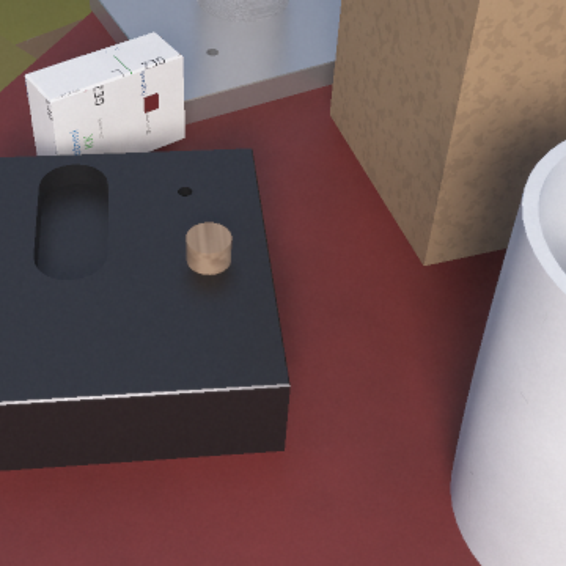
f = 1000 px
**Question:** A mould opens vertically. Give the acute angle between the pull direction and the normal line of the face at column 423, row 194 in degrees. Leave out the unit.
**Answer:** 90

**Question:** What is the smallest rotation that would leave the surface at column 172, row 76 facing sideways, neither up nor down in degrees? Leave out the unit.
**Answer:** 0

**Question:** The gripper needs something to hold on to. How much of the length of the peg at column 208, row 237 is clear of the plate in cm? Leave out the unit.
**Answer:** 0.9

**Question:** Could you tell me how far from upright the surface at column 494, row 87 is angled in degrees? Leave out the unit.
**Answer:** 0

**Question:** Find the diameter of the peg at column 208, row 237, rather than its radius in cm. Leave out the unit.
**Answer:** 1.4

